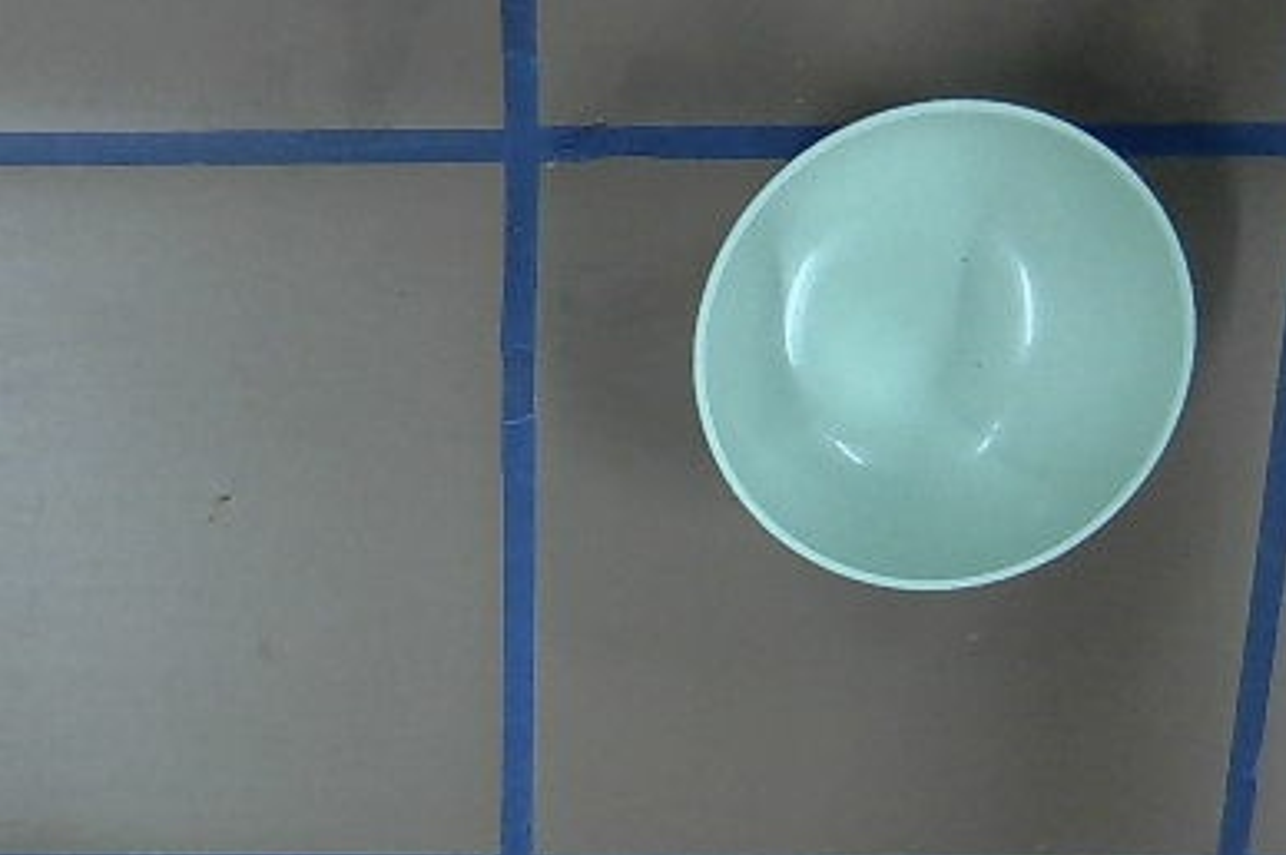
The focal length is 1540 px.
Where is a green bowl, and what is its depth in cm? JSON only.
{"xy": [949, 313], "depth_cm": 46.8}
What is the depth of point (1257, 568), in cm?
48.8
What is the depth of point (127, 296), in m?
0.475
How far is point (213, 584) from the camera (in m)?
0.496
